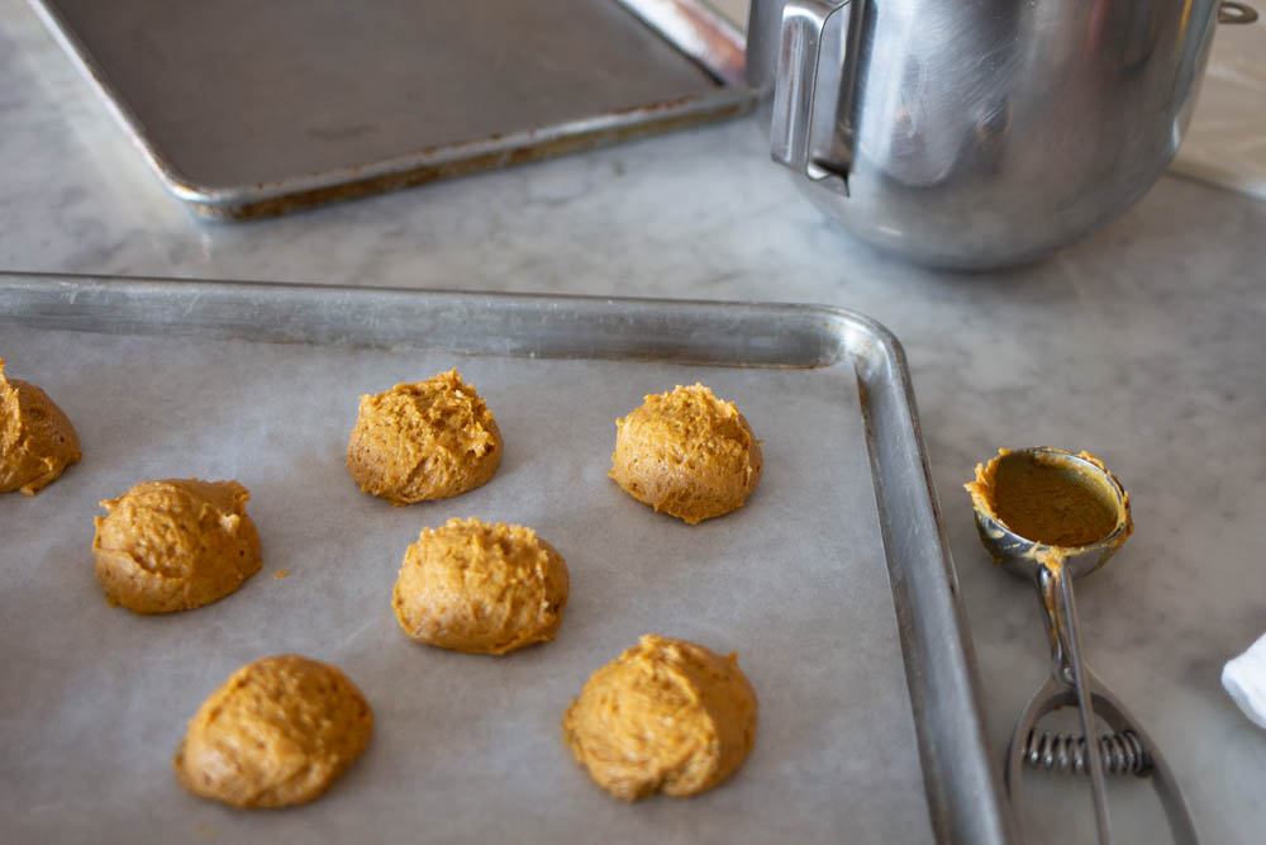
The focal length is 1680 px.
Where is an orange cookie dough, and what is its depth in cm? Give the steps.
Position in the image: (275, 734)
Endpoints: (176, 774), (363, 696)
Apparent size = √((363 - 176)² + (774 - 696)²) = 203 px
Physical size ≈ 5.3 cm
Distance from the camera = focal length × physical size / apparent size = 1680 × 5.3 / 203 = 43.9 cm
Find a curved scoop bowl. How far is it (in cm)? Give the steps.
Position in the image: (1048, 554)
Endpoints: (988, 549), (1124, 492)
Apparent size = √((1124 - 988)² + (549 - 492)²) = 147 px
Physical size ≈ 4.3 cm
Distance from the camera = focal length × physical size / apparent size = 1680 × 4.3 / 147 = 49.1 cm
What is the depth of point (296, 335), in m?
0.566
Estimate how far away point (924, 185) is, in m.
0.551
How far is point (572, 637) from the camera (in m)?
0.482
